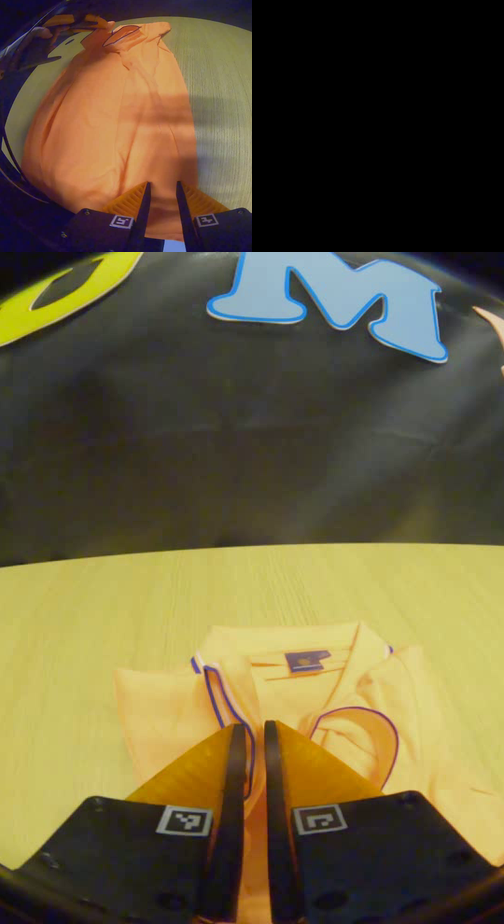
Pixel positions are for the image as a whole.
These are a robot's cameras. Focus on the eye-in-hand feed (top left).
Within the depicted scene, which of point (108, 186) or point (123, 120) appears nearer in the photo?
point (108, 186)

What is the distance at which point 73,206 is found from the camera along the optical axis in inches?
5.73

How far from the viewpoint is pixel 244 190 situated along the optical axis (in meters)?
0.085

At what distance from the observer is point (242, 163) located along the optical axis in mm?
99

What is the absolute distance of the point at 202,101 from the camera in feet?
0.474

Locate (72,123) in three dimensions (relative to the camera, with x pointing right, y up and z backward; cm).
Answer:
(-8.7, 0.6, -19.1)

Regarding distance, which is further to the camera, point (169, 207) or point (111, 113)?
point (111, 113)

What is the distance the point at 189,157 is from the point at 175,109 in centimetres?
6.9

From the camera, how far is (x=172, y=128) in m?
0.142

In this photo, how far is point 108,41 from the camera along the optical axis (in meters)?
0.239

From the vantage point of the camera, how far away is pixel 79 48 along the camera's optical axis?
330 millimetres

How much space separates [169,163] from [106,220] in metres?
0.097

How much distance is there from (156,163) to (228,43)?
1.180 feet

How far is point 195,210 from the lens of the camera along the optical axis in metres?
0.067

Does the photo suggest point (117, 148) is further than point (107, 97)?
No

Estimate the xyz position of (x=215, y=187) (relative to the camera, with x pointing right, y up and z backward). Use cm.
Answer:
(9.8, -8.4, -10.3)

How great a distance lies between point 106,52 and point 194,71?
199 mm

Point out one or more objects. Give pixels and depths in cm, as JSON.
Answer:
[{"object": "shirt", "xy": [115, 115], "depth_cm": 17.1}]
